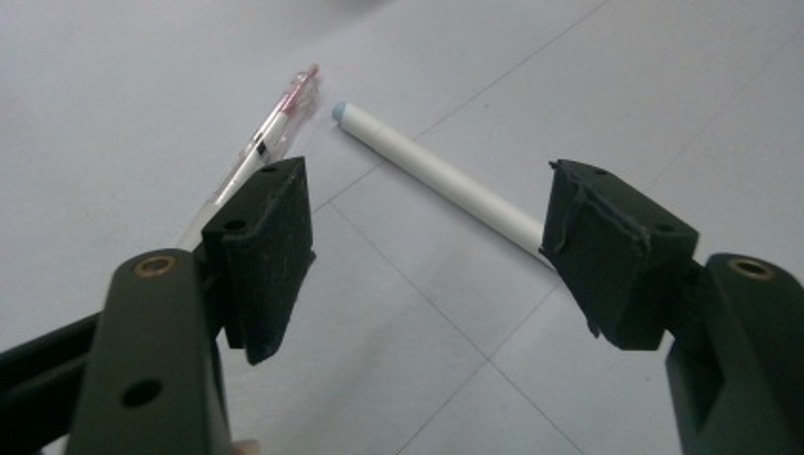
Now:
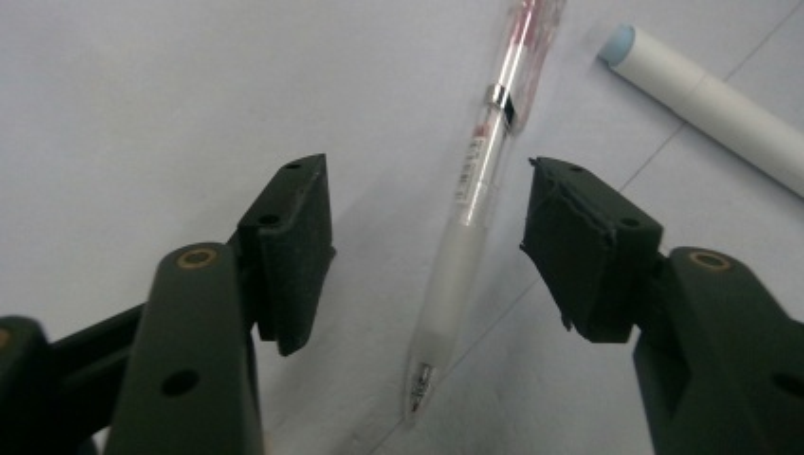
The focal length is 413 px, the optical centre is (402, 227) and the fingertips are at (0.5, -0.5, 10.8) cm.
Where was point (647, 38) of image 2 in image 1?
[353, 107]
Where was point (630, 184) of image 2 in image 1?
[342, 193]
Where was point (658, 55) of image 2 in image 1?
[359, 116]
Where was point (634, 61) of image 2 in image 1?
[346, 119]
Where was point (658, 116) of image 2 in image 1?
[369, 155]
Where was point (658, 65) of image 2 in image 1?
[359, 121]
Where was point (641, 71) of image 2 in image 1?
[351, 125]
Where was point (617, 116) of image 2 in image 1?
[343, 155]
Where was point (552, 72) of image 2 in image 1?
[308, 132]
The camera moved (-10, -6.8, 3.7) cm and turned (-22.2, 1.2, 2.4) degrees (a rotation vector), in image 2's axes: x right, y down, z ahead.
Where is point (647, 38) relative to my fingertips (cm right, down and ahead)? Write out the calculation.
Same point in image 1: (353, 107)
Lens distortion: small
With the camera's turn undone = (353, 107) rotated by (22.2, -1.2, -2.4) degrees = (322, -98)
Shift in x = 322 - 647 = -325 px
Pixels from centre = 322 - 402 = -80 px
Depth = (focal length * move right - pixels from centre * move ahead) / shift = (413 * (-10) - (-80) * 3.7) / (-325) = (-4130 - (-296)) / (-325) = -3834 / (-325) = 11.8 cm
Right of the camera = (x - centre x) * depth / focal length = (647 - 402) * 11.8 / 413 = 7.0 cm
Down from the camera = (y - centre y) * depth / focal length = (38 - 227) * 11.8 / 413 = -5.4 cm
Offset = (right, down, depth) - fingertips = (7.0, -5.4, 11.8) - (0.5, -0.5, 10.8) = (6.5, -4.9, 1.0) cm
Would the fingertips close on that exact spot? no
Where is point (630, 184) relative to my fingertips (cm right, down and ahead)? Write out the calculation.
Same point in image 1: (342, 193)
Lens distortion: small
With the camera's turn undone = (342, 193) rotated by (22.2, -1.2, -2.4) degrees = (320, 20)
Shift in x = 320 - 630 = -310 px
Pixels from centre = 320 - 402 = -82 px
Depth = (focal length * move right - pixels from centre * move ahead) / shift = (413 * (-10) - (-82) * 3.7) / (-310) = (-4130 - (-303.4)) / (-310) = -3826.6 / (-310) = 12.3 cm
Right of the camera = (x - centre x) * depth / focal length = (630 - 402) * 12.3 / 413 = 6.8 cm
Down from the camera = (y - centre y) * depth / focal length = (184 - 227) * 12.3 / 413 = -1.3 cm
Offset = (right, down, depth) - fingertips = (6.8, -1.3, 12.3) - (0.5, -0.5, 10.8) = (6.3, -0.8, 1.5) cm
Would the fingertips close on that exact spot? no
